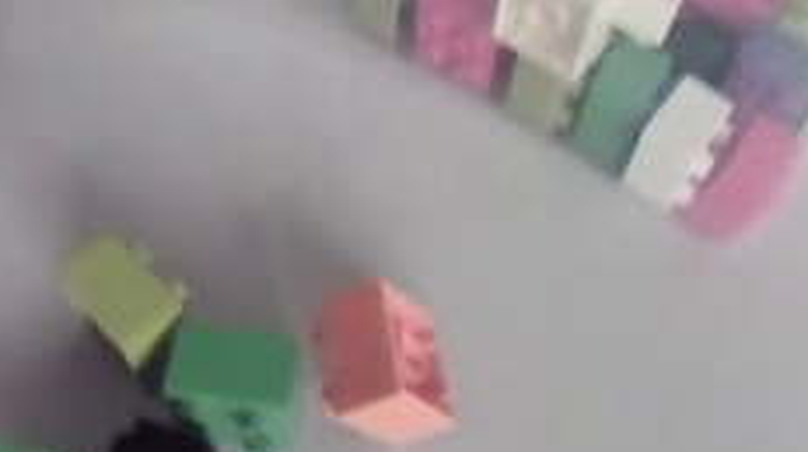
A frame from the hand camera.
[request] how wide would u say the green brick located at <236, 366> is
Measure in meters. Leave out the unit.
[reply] 0.032
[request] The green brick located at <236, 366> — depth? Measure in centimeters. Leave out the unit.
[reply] 18.7
